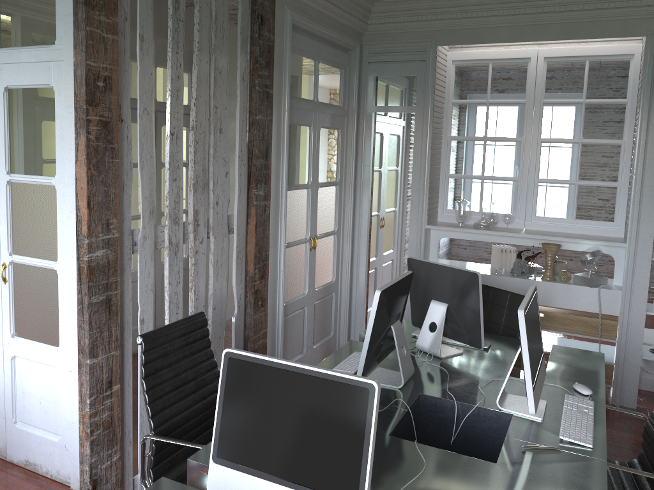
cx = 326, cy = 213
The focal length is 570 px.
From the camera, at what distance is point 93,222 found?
7.81ft

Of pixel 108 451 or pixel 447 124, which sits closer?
pixel 108 451

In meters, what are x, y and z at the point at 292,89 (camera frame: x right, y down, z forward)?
(-0.24, -0.86, 3.93)

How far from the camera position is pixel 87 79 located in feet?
7.53

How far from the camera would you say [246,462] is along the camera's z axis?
1584 millimetres

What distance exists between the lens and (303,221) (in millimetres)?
4223

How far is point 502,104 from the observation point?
4697 millimetres

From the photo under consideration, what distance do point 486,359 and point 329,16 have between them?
105 inches

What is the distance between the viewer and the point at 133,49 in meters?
4.56

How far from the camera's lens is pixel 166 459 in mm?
2342

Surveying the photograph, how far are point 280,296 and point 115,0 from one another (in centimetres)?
215

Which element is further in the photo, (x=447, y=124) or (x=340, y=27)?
(x=447, y=124)

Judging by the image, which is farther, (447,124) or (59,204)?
(447,124)

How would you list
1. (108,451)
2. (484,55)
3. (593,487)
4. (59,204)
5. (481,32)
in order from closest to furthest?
1. (593,487)
2. (108,451)
3. (59,204)
4. (481,32)
5. (484,55)

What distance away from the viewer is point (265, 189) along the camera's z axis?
3.59 m

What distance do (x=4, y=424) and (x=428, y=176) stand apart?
3.38 m

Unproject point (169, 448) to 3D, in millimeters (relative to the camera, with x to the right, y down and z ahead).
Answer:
(-653, 975, 2346)

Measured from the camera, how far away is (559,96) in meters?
4.50

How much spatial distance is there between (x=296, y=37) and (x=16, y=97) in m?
1.78

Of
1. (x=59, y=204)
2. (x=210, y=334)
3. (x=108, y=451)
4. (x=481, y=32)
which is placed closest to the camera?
(x=108, y=451)

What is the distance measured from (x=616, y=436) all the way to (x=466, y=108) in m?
2.70

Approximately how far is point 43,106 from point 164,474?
1.84 m

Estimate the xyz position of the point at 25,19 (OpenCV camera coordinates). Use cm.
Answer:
(-151, -97, 282)
